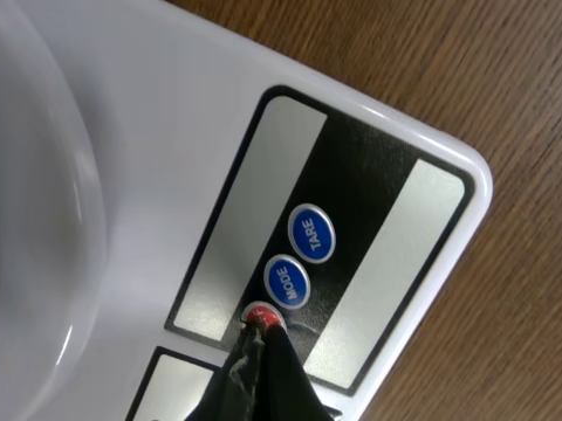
Say the depth of the surface at column 218, row 39. Answer in a sentence.
=> Seen from the camera, the surface at column 218, row 39 lies at a depth of 8.2 centimetres.
Say the depth of the surface at column 258, row 63. Answer in a sentence.
=> Seen from the camera, the surface at column 258, row 63 lies at a depth of 8.3 centimetres.
Say the depth of the surface at column 165, row 283. Answer in a sentence.
=> Seen from the camera, the surface at column 165, row 283 lies at a depth of 9.6 centimetres.
Say the depth of the surface at column 479, row 193. Answer in a sentence.
=> Seen from the camera, the surface at column 479, row 193 lies at a depth of 9.2 centimetres.
Say the depth of the surface at column 238, row 73. Answer in a sentence.
=> Seen from the camera, the surface at column 238, row 73 lies at a depth of 8.3 centimetres.
Say the depth of the surface at column 470, row 159. Answer in a sentence.
=> Seen from the camera, the surface at column 470, row 159 lies at a depth of 9.0 centimetres.
Guess how far the surface at column 172, row 386 is from the lens. Answer in a sentence.
=> The z-distance from the camera to the surface at column 172, row 386 is 10.4 centimetres.
